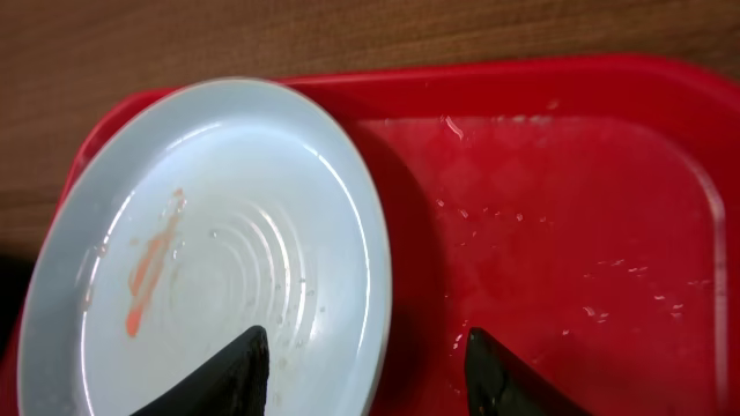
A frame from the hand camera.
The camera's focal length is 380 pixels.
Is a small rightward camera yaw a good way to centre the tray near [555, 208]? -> yes
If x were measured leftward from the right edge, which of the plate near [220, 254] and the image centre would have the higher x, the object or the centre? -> the object
